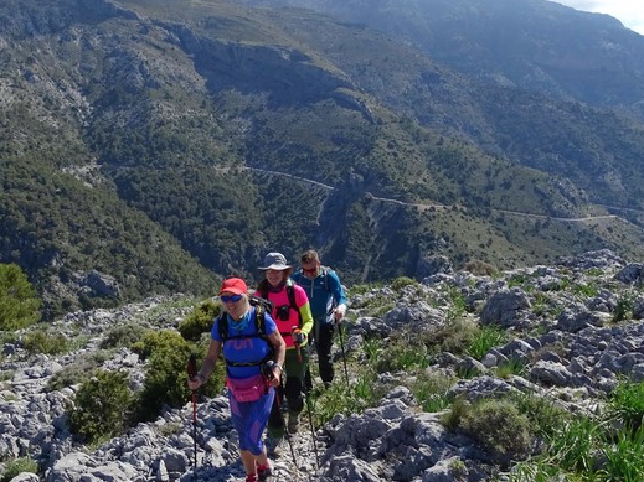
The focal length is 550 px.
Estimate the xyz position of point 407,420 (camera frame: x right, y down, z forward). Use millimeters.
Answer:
(1055, 2268, 7145)

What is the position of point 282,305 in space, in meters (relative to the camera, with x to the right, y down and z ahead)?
(-0.52, 0.82, 6.96)

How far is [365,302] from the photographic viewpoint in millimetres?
17950

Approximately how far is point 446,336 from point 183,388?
5.29m

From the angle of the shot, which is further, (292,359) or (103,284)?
(103,284)

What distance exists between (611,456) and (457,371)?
392 centimetres

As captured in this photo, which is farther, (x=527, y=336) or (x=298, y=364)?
(x=527, y=336)

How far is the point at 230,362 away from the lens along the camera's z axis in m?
5.86

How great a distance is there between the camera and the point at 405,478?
6.46 meters

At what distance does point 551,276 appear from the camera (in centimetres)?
1771

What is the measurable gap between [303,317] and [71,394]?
19.7 feet

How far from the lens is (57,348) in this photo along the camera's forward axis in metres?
16.8

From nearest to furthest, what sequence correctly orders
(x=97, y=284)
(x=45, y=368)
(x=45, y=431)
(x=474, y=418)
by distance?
(x=474, y=418)
(x=45, y=431)
(x=45, y=368)
(x=97, y=284)

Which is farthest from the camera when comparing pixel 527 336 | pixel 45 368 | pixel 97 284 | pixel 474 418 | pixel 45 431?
pixel 97 284

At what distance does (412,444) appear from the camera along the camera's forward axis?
6.87m

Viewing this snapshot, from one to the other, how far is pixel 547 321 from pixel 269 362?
25.7 feet

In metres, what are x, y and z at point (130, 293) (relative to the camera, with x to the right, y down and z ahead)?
(-27.69, 7.58, 77.05)

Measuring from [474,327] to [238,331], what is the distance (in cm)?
715

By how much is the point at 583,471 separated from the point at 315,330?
4134 mm

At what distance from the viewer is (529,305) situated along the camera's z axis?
13016 millimetres

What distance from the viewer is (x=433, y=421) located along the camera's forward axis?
7.01 m

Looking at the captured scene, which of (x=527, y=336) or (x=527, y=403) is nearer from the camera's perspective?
(x=527, y=403)

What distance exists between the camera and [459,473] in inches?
237
